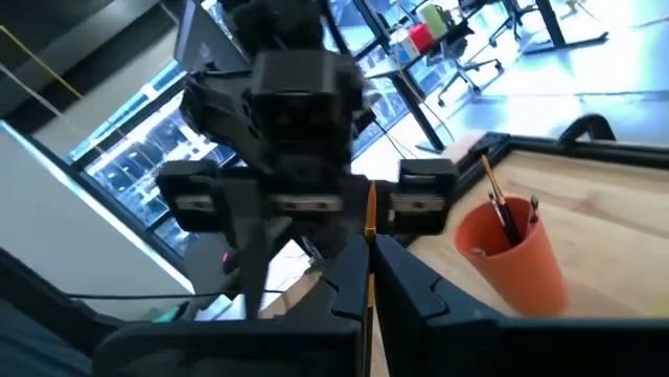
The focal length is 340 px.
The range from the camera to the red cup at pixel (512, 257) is 30 centimetres.
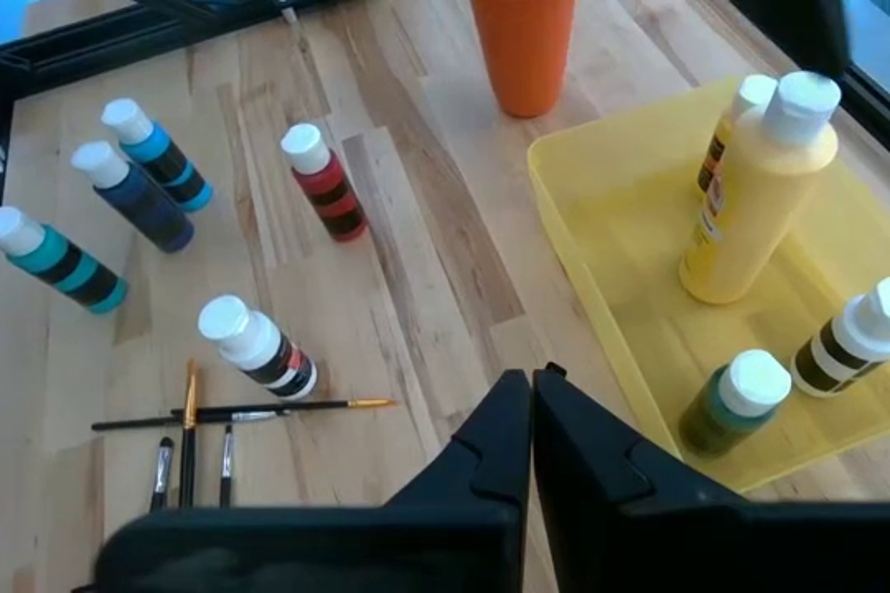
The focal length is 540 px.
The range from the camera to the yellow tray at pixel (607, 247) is 41 centimetres.
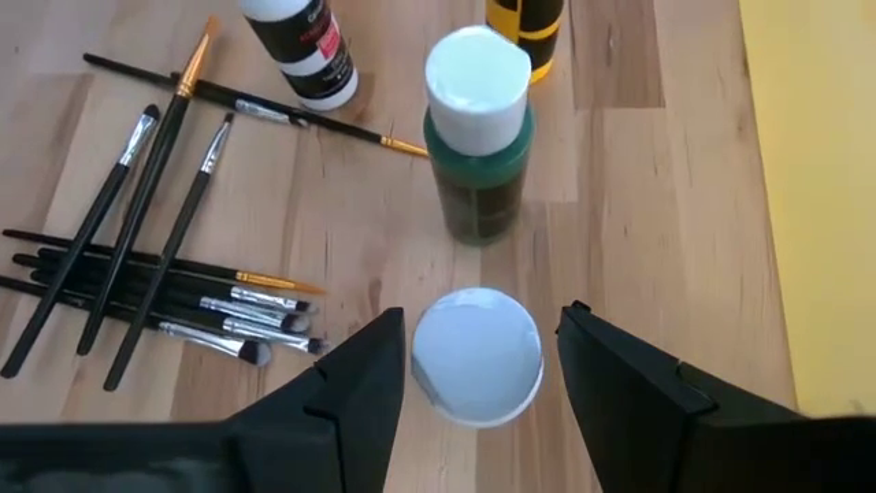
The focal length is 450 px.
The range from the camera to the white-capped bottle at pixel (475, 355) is 10 centimetres.
